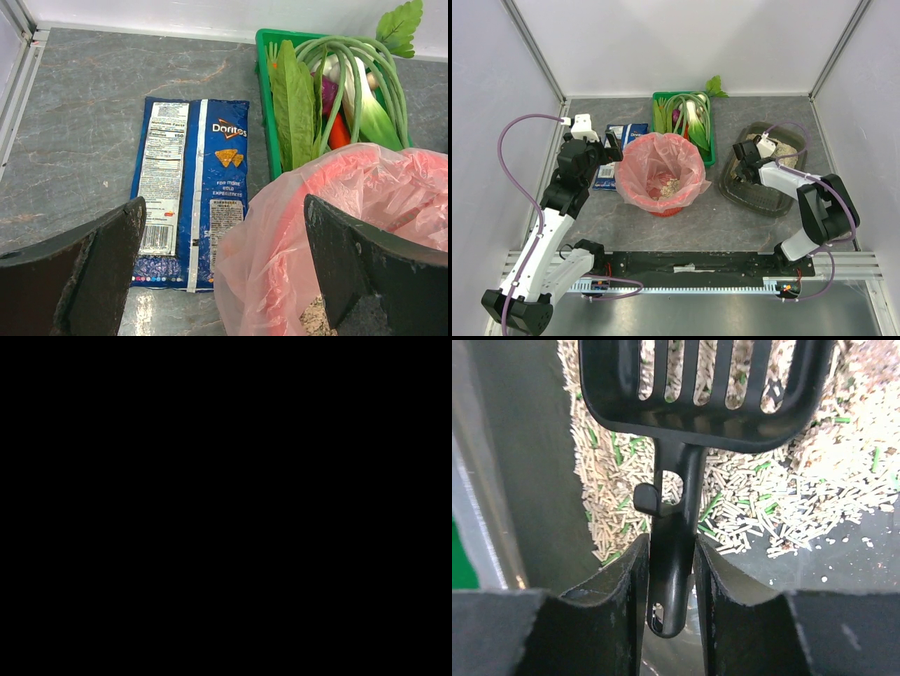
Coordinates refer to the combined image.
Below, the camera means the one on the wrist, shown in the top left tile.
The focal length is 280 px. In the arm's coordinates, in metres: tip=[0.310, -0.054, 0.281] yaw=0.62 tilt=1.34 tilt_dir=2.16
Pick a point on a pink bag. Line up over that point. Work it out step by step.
Pink bag: pixel (343, 185)
Where the gripper would land: (203, 265)
Offset right in the image ≈ 0.104 m
Offset up in the image ≈ 0.040 m
Image right, in the arm's axes = (cos(yaw), sin(yaw)) = (cos(0.62), sin(0.62)) = (0.814, 0.581)
Image up, in the arm's axes = (-sin(yaw), cos(yaw)) = (-0.581, 0.814)
Move = offset right * image right + offset up * image up = 0.104 * (0.814, 0.581) + 0.040 * (-0.581, 0.814) = (0.061, 0.093) m
Goal = tip + move = (0.310, -0.054) + (0.061, 0.093) = (0.371, 0.039) m
Distance to move = sqrt(0.061^2 + 0.093^2) = 0.111 m
Already lined up (within 0.02 m)? 0.111 >= 0.02, so no
